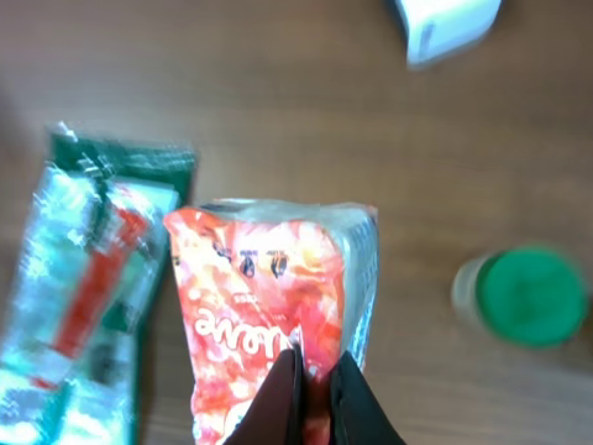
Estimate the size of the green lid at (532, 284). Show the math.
True size ≈ 6.2 cm
Edge pixels: (532, 247), (532, 346)
Apparent size = 346 - 247 = 99 px
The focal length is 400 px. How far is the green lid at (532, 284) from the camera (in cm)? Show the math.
Distance from the camera = focal length · true size / apparent size = 400 · 6.2 / 99 = 25.1 cm
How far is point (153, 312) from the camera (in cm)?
36.3
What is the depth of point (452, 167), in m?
0.367
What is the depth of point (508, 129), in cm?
36.9
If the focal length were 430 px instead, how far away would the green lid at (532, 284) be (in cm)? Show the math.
Distance from the camera = focal length · true size / apparent size = 430 · 6.2 / 99 = 26.9 cm
